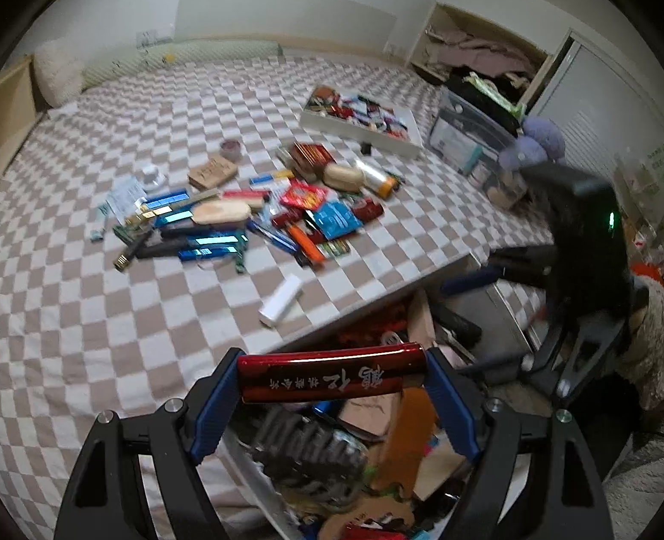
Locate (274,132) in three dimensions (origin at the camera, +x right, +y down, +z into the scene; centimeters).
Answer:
(-12.9, -30.9, 52.5)

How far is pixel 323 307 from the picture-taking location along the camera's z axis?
1.052 feet

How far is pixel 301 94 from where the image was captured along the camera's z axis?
2.249 ft

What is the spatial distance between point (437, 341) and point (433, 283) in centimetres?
7.4

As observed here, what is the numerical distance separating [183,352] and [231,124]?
1.654 feet

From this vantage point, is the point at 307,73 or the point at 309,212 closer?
the point at 309,212

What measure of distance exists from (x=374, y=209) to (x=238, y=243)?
23.2cm

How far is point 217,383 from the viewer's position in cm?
8.3

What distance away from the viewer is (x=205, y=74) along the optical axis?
0.663 meters

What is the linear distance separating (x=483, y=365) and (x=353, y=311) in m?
0.109

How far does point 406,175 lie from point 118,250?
577 millimetres

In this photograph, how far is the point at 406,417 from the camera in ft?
0.638

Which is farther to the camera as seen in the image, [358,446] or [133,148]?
[133,148]

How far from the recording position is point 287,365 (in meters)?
0.099

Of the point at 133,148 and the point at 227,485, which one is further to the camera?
the point at 133,148

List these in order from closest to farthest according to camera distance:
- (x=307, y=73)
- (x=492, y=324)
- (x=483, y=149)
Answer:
(x=492, y=324)
(x=483, y=149)
(x=307, y=73)

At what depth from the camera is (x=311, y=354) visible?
103 mm

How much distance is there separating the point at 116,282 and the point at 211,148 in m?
0.325

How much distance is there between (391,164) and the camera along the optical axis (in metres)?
0.573

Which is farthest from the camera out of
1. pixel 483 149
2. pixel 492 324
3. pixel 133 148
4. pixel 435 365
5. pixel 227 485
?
pixel 483 149

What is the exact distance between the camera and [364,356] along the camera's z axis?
0.334 feet

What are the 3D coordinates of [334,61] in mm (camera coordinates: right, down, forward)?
(10, -1018, 988)

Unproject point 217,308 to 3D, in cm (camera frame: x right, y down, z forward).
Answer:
(-13.4, 4.4, 28.5)
